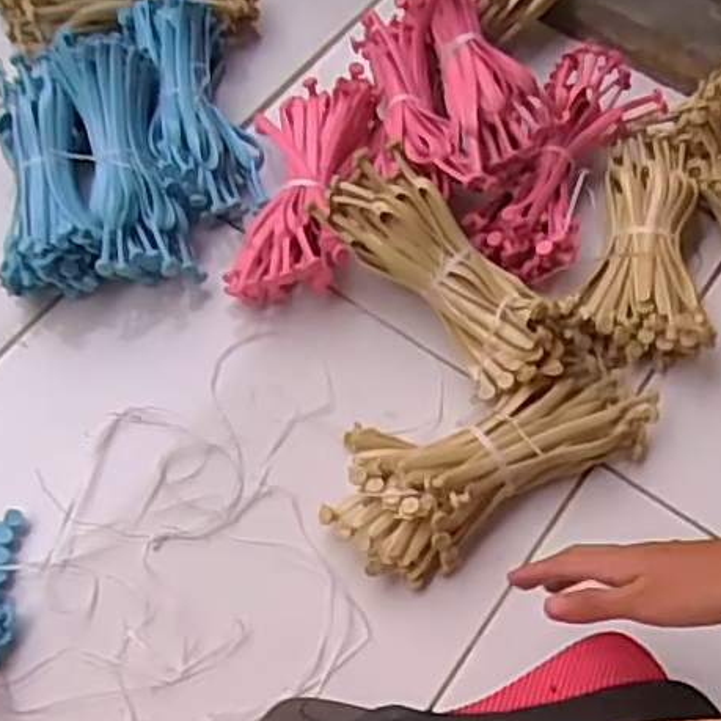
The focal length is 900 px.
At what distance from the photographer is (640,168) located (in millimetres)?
749

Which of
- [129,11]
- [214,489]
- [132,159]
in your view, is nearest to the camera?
[214,489]

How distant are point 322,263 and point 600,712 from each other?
35.7cm

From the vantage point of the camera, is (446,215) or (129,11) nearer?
(446,215)

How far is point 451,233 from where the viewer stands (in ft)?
2.161

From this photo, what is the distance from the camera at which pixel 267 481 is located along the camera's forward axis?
2.047 ft

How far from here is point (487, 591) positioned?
60.7 centimetres

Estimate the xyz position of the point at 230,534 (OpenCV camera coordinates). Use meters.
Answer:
(-0.089, 0.119, 0.605)

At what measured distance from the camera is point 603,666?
50.5cm

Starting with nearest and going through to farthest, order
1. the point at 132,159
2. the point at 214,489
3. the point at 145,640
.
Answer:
the point at 145,640
the point at 214,489
the point at 132,159

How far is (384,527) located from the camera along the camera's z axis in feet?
1.918

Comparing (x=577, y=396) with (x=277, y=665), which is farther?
(x=577, y=396)

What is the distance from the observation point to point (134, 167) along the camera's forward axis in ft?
2.246

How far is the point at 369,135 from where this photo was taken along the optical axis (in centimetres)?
75.5

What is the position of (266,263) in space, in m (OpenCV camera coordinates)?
(-0.071, -0.073, 0.681)

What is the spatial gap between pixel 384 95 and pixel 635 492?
375 millimetres

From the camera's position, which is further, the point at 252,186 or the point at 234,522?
the point at 252,186

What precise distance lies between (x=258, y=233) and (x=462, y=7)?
0.247m

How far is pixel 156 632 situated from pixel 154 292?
0.267 m

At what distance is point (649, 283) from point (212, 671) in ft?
1.367

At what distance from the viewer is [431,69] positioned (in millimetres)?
779

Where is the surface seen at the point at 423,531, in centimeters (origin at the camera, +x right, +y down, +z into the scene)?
(4.1, 11.1, 57.7)

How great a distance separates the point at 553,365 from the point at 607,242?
142 millimetres
